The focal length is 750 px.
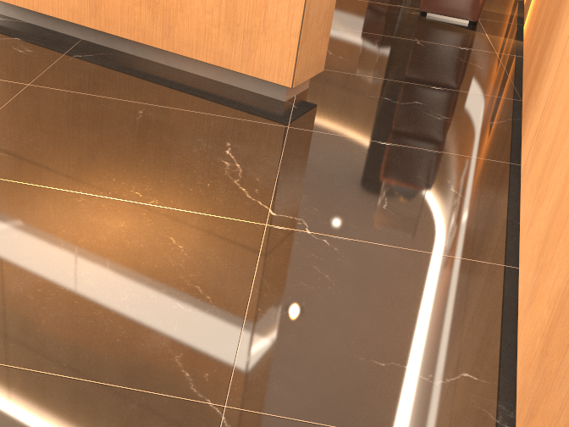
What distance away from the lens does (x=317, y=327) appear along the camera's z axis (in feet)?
7.72

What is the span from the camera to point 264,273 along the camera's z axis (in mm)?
2573

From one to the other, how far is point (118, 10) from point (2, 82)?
33.4 inches

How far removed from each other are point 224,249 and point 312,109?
154cm

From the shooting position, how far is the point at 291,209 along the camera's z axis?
3.00 meters

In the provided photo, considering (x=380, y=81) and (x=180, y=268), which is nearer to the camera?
(x=180, y=268)

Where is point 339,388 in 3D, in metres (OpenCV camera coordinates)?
(0.16, 0.49, 2.12)

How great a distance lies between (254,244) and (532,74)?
2173 mm

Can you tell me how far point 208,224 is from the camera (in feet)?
9.21

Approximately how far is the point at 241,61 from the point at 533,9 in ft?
7.91

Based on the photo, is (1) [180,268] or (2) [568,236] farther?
(1) [180,268]

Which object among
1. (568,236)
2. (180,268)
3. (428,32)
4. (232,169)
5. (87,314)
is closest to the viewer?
(568,236)

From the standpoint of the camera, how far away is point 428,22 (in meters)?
6.01

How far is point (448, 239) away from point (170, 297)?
3.87ft

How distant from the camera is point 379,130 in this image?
3877 mm

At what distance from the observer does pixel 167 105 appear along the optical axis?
3769 mm

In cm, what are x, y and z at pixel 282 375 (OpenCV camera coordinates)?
(-1, 46, 213)

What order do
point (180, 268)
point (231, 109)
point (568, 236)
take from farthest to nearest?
point (231, 109) > point (180, 268) > point (568, 236)

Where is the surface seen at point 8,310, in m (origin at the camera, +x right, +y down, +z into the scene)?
(-0.82, 0.29, 2.19)

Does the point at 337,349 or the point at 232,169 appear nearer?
the point at 337,349

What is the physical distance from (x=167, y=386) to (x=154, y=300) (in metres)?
0.39

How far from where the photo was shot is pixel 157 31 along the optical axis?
13.7ft

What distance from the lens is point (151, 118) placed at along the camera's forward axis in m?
3.60
